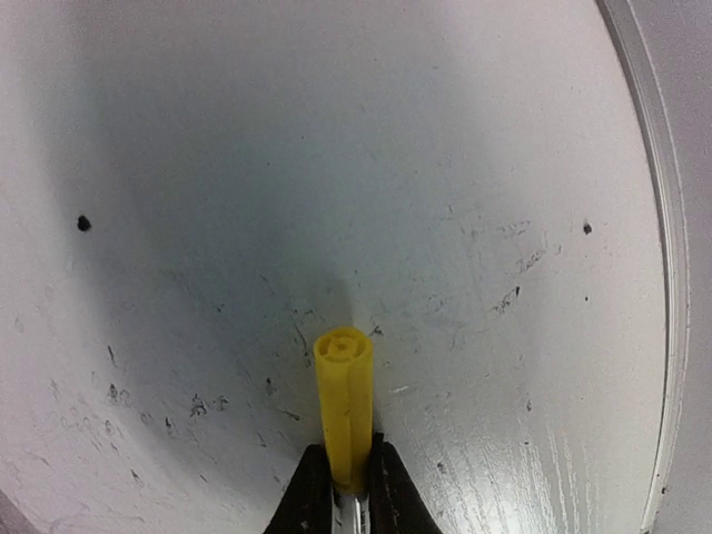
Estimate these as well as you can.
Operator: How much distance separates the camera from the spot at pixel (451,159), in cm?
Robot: 7.6 cm or so.
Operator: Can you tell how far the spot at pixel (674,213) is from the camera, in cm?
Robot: The spot at pixel (674,213) sits about 8.1 cm away.
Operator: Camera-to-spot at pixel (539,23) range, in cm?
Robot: Roughly 6.7 cm.
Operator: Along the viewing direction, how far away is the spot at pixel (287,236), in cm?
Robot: I'd say 7.9 cm.
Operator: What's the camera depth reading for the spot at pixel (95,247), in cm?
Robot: Depth: 7.8 cm.
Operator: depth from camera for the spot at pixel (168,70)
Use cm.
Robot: It's about 6.8 cm away.
